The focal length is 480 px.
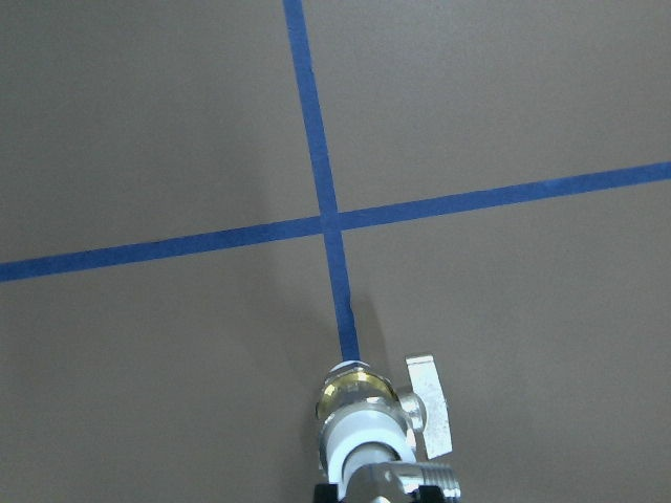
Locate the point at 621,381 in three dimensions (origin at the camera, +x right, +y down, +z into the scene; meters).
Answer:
(0.165, 0.076, 0.278)

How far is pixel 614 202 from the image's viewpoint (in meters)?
0.273

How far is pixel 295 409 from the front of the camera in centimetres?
27.1

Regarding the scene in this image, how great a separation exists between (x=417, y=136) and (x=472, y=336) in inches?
4.58

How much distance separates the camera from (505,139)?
0.269 metres

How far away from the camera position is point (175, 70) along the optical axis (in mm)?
261

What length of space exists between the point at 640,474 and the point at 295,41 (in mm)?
316

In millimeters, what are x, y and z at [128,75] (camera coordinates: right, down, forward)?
(-111, -94, 260)

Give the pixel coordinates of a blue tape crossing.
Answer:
(330, 222)

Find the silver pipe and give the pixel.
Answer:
(410, 483)

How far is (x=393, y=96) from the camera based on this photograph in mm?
266

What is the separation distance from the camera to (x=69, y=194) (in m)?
0.262

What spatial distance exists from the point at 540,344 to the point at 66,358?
265 millimetres

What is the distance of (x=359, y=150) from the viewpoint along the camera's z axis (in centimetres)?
26.6

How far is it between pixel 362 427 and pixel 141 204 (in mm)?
166

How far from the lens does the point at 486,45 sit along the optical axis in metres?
0.267
